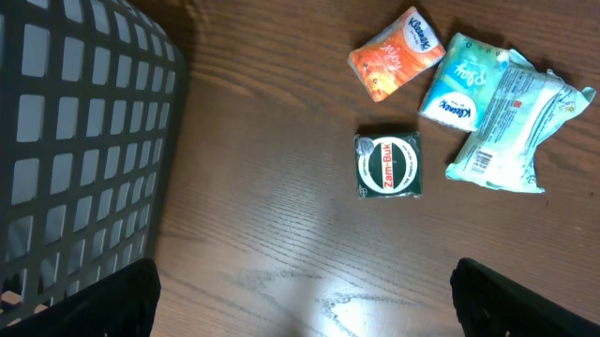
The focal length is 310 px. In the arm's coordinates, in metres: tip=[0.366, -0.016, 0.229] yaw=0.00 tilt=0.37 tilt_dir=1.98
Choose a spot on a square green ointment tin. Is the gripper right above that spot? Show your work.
Square green ointment tin: at (388, 153)
Where the gripper would land: (335, 173)
Offset right in the image ~ 0.052 m
Offset up in the image ~ 0.024 m
Image right, in the arm's axes = (cos(yaw), sin(yaw)) = (cos(0.00), sin(0.00)) = (1.000, 0.000)
Image up, in the arm's axes = (-sin(yaw), cos(yaw)) = (0.000, 1.000)
Move = offset right * image right + offset up * image up = 0.052 * (1.000, 0.000) + 0.024 * (0.000, 1.000) = (0.052, 0.024) m
New position = tip + move = (0.366, -0.016) + (0.052, 0.024) = (0.418, 0.008) m
Length of the move = sqrt(0.052**2 + 0.024**2) = 0.057 m
Lined up (within 0.02 m)? 0.057 >= 0.02, so no
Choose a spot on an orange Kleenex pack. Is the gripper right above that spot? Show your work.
Orange Kleenex pack: at (405, 50)
Where the gripper would land: (335, 173)
Offset right in the image ~ 0.061 m
Offset up in the image ~ 0.118 m
Image right, in the arm's axes = (cos(yaw), sin(yaw)) = (cos(0.00), sin(0.00)) = (1.000, 0.000)
Image up, in the arm's axes = (-sin(yaw), cos(yaw)) = (0.000, 1.000)
Move = offset right * image right + offset up * image up = 0.061 * (1.000, 0.000) + 0.118 * (0.000, 1.000) = (0.061, 0.118) m
New position = tip + move = (0.366, -0.016) + (0.061, 0.118) = (0.427, 0.102) m
Length of the move = sqrt(0.061**2 + 0.118**2) = 0.133 m
Lined up (within 0.02 m)? 0.133 >= 0.02, so no
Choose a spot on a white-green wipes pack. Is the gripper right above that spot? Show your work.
White-green wipes pack: at (536, 102)
Where the gripper would land: (335, 173)
Offset right in the image ~ 0.169 m
Offset up in the image ~ 0.072 m
Image right, in the arm's axes = (cos(yaw), sin(yaw)) = (cos(0.00), sin(0.00)) = (1.000, 0.000)
Image up, in the arm's axes = (-sin(yaw), cos(yaw)) = (0.000, 1.000)
Move = offset right * image right + offset up * image up = 0.169 * (1.000, 0.000) + 0.072 * (0.000, 1.000) = (0.169, 0.072) m
New position = tip + move = (0.366, -0.016) + (0.169, 0.072) = (0.535, 0.056) m
Length of the move = sqrt(0.169**2 + 0.072**2) = 0.184 m
Lined up (within 0.02 m)? 0.184 >= 0.02, so no
